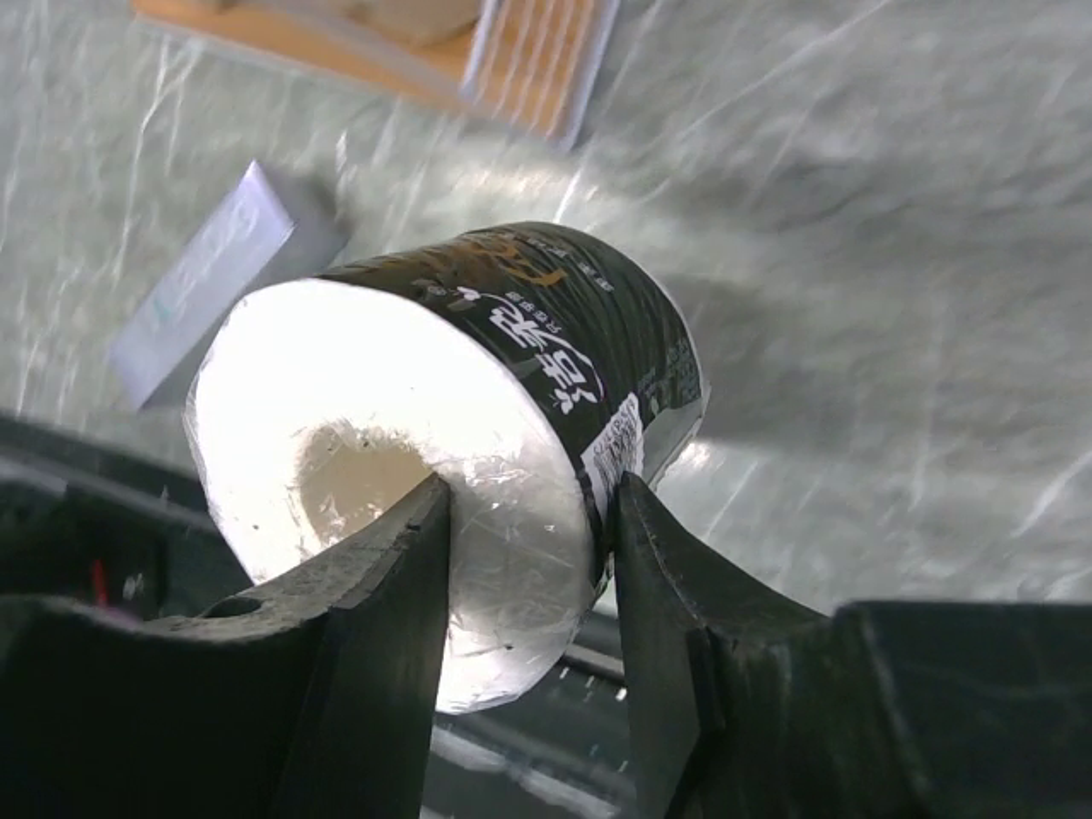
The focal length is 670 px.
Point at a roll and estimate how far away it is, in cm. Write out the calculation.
Position in the image: (514, 362)
Opposite edges: (258, 292), (608, 535)
Apparent size = √((608 - 258)² + (535 - 292)²) = 426 px
True size ≈ 8.4 cm
Depth = focal length · true size / apparent size = 670 · 8.4 / 426 = 13.2 cm
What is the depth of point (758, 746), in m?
0.048
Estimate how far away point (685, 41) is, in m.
0.264
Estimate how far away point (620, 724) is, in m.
0.320
